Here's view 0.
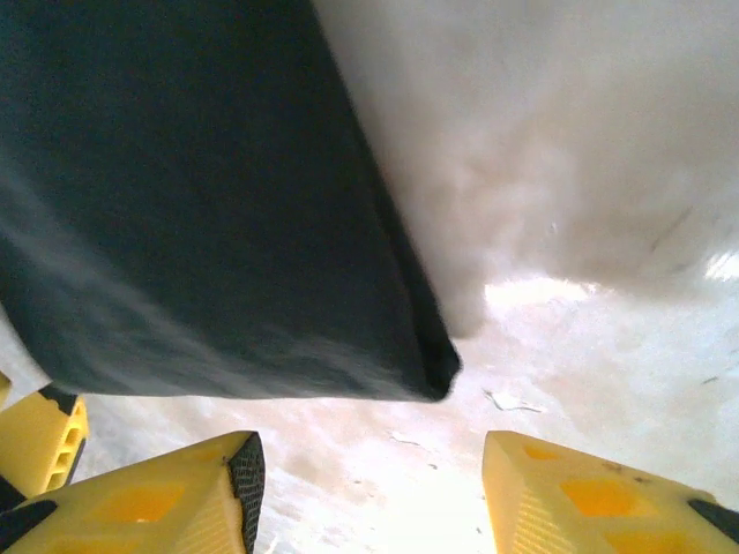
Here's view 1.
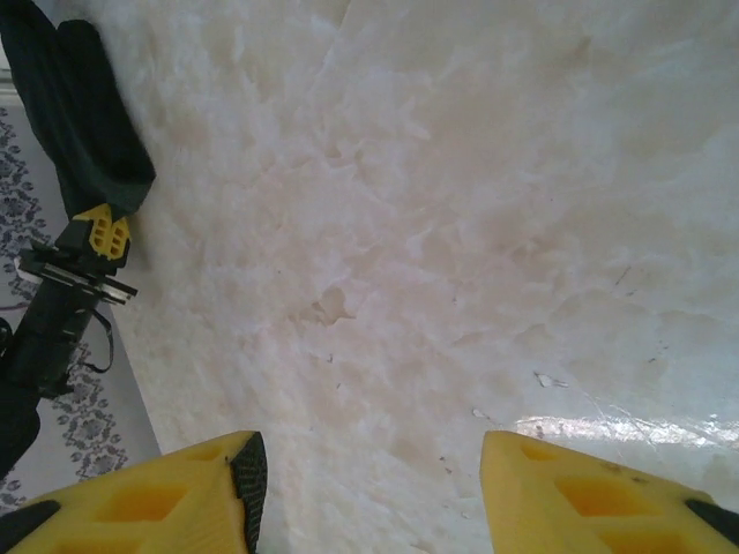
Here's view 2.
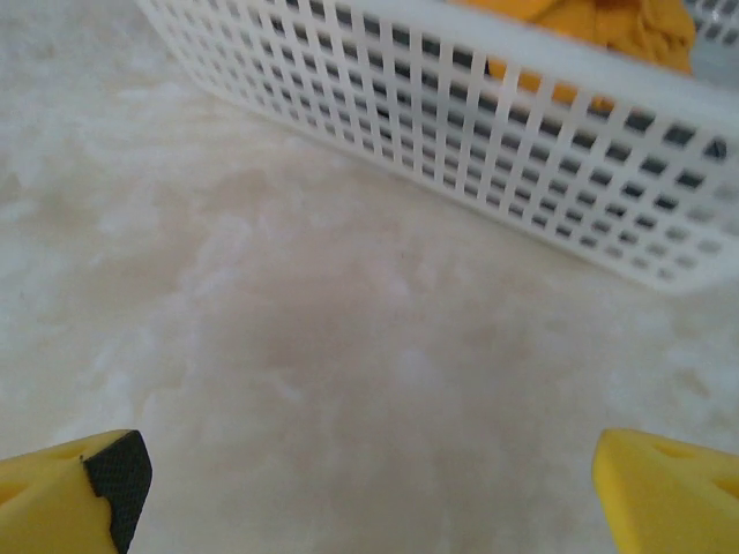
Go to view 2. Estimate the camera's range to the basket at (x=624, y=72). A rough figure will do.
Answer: 10 centimetres
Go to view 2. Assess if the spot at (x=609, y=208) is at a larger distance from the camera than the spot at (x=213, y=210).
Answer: no
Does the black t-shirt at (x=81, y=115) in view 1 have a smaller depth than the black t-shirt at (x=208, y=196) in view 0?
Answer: no
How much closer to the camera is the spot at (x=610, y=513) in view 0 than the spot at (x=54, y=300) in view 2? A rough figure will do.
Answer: 12 centimetres
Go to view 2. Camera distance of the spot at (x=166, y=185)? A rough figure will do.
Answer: 23 centimetres
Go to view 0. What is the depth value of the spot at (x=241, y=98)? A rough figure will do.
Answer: 10 centimetres
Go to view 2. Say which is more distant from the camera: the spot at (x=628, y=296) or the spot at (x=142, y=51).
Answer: the spot at (x=142, y=51)
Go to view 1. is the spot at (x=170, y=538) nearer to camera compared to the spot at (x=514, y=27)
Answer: yes
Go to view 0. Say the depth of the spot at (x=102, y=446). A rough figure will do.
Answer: 39 centimetres
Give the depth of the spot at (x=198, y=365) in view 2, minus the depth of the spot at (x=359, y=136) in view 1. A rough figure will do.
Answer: -10 centimetres
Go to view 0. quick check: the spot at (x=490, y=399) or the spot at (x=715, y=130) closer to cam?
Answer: the spot at (x=715, y=130)
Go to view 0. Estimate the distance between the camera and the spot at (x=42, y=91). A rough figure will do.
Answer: 10 centimetres
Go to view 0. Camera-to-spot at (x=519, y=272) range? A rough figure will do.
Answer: 11 centimetres
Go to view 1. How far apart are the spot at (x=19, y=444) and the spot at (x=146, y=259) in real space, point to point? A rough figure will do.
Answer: 23 centimetres
